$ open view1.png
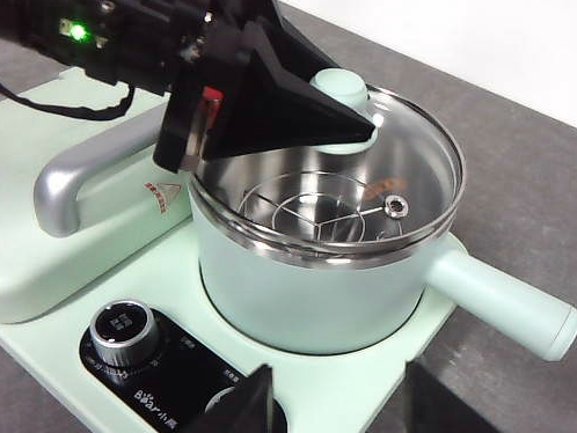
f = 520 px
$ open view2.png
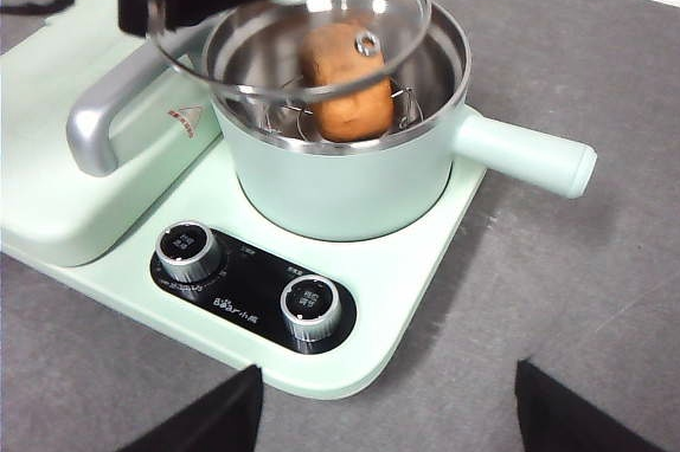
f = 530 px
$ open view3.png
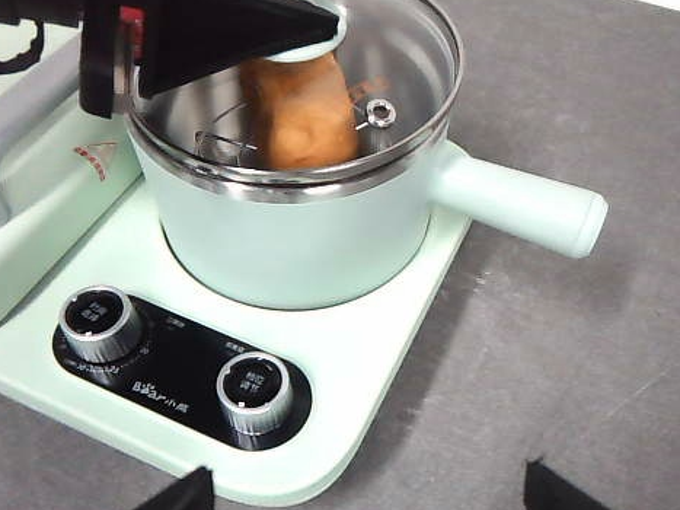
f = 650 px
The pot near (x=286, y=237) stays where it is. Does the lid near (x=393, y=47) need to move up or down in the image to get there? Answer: down
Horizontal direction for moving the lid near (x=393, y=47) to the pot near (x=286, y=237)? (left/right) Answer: left
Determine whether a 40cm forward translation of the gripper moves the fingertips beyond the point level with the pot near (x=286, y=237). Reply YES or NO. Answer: YES
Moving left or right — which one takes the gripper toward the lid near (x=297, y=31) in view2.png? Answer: left
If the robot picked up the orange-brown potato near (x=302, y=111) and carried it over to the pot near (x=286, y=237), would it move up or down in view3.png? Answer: down
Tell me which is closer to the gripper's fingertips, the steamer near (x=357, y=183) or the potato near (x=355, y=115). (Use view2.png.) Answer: the steamer
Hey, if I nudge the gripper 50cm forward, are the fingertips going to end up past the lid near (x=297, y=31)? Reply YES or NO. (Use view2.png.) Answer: YES
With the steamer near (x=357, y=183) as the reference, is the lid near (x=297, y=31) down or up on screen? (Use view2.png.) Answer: up
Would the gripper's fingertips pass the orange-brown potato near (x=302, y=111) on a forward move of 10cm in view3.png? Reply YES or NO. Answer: NO
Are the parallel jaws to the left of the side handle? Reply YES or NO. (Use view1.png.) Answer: NO
